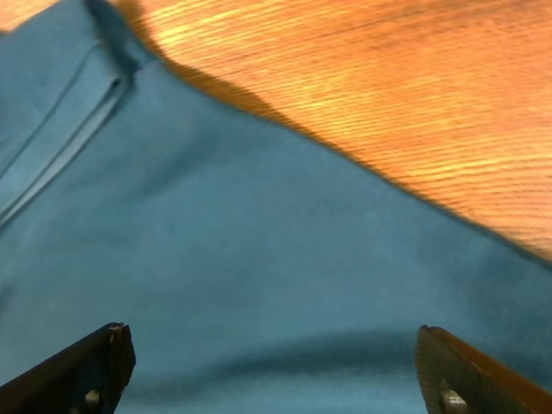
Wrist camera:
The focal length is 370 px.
If we only count the gripper's forward direction, how far is the blue garment at pixel (151, 212) from the fingertips? -> The blue garment at pixel (151, 212): 13.3 centimeters.
I need to center on the blue garment at pixel (151, 212). Shift left or right? -> Left, that's it.
